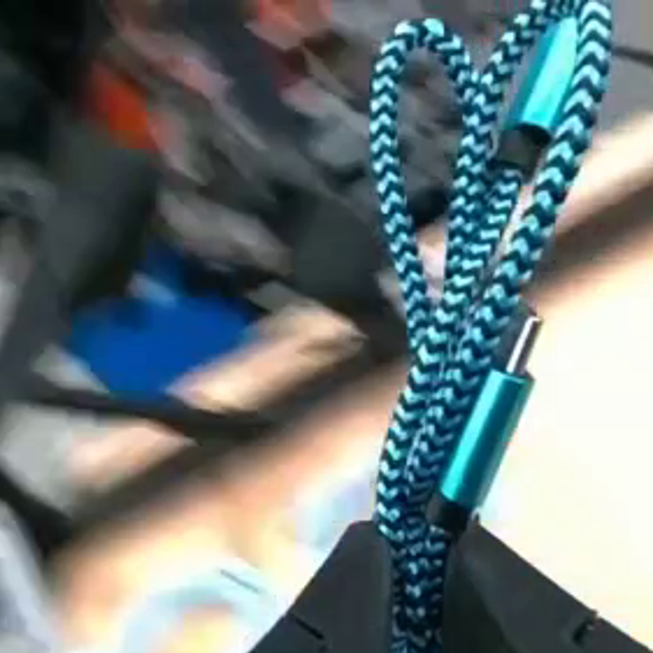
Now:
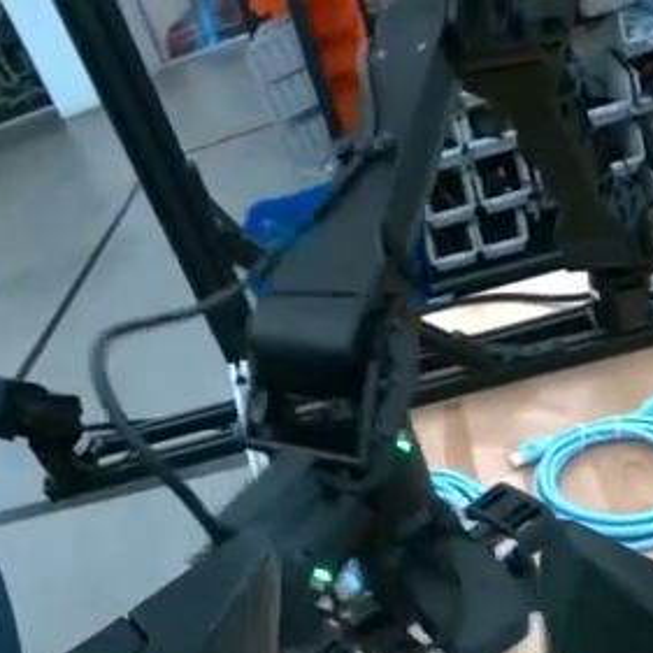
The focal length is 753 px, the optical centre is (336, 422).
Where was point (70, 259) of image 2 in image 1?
out of view
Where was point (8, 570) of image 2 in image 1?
out of view
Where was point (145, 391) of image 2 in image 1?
hidden
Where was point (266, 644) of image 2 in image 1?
on the gripper
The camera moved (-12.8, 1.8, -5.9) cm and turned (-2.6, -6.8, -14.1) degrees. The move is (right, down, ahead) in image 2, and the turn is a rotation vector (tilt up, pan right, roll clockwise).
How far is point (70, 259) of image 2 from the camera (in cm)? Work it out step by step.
Same point in image 1: out of view, so can't triangulate
Depth ≈ 387.7 cm
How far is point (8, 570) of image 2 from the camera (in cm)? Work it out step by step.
Same point in image 1: out of view, so can't triangulate
Depth ≈ 212.7 cm
